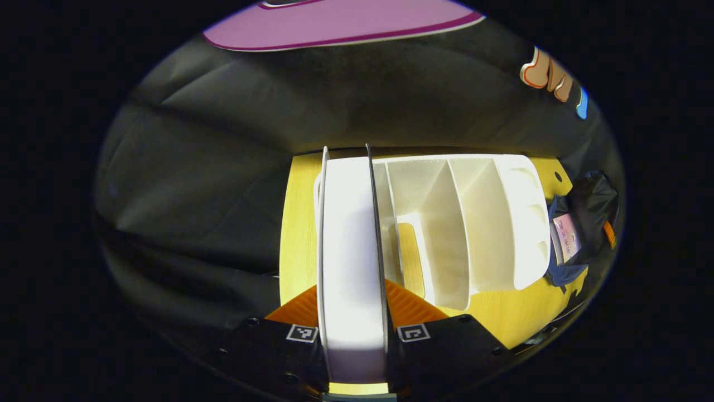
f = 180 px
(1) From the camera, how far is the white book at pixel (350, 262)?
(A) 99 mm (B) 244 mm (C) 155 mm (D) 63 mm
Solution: A
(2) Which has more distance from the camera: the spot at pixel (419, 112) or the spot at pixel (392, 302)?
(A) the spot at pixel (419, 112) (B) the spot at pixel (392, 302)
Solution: A
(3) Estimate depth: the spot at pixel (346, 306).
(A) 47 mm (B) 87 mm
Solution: B
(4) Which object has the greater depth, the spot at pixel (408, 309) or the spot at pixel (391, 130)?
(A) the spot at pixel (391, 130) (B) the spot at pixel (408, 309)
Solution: A
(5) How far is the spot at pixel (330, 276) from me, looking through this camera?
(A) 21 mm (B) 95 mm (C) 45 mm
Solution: B
